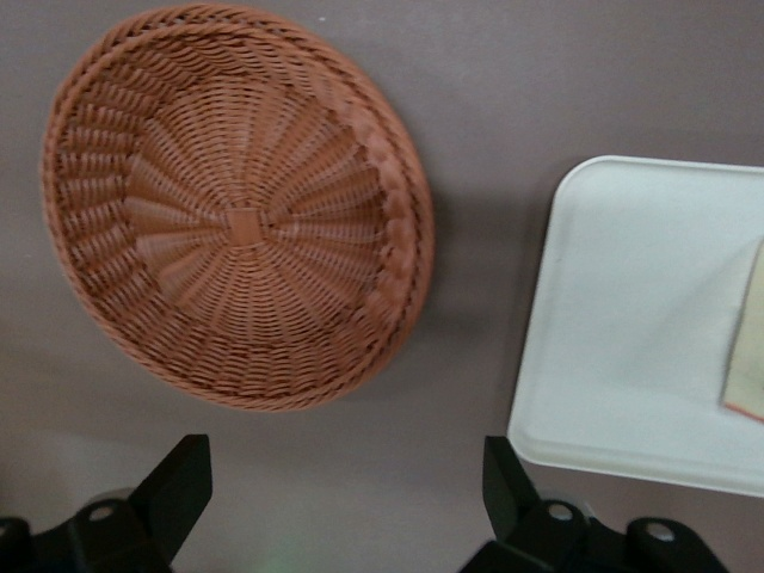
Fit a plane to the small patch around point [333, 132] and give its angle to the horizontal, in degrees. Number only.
5
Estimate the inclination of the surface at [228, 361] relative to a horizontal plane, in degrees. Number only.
52
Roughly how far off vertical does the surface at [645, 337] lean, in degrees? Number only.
89
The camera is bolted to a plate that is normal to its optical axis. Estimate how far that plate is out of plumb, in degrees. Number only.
68
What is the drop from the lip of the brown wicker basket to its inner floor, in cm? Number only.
5
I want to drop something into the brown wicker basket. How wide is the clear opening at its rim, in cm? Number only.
27
